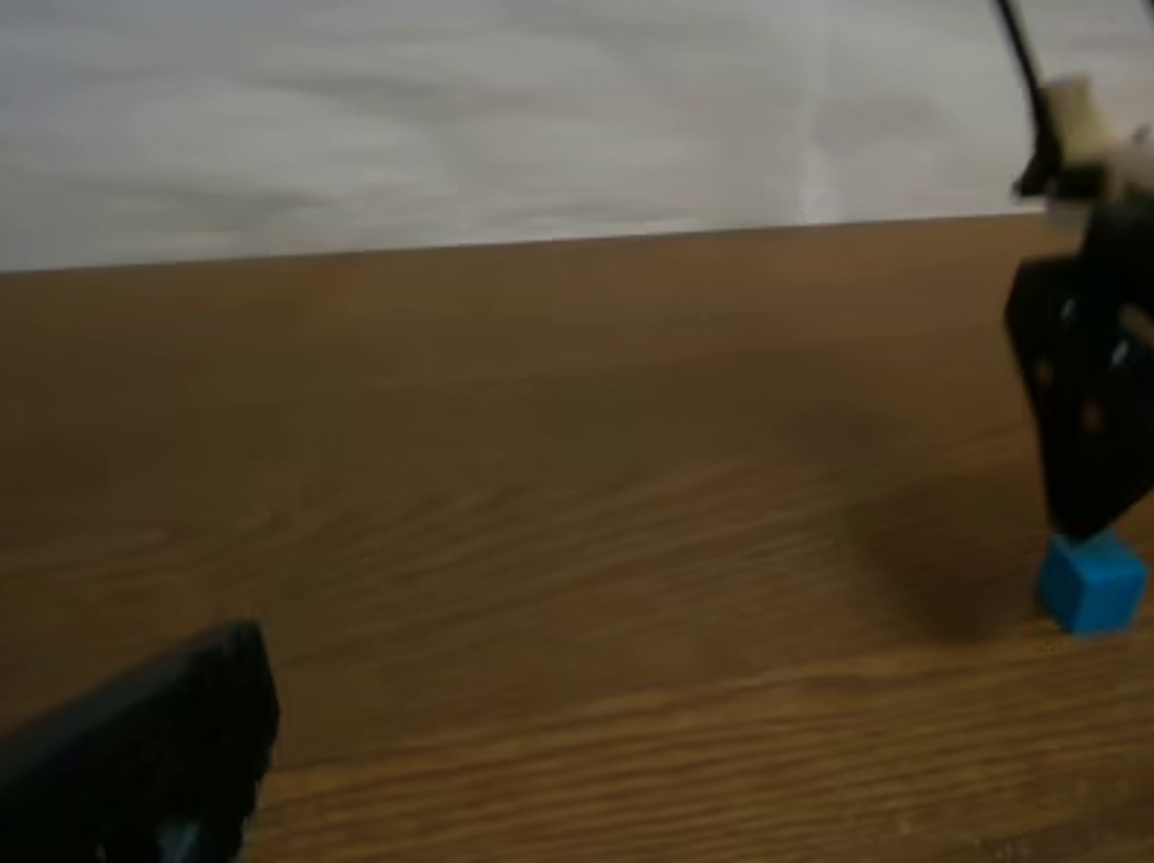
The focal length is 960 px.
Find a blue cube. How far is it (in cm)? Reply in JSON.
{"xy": [1087, 570], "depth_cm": 34.5}
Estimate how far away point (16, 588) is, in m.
0.34
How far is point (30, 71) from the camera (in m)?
0.51
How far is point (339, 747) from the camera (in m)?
0.29
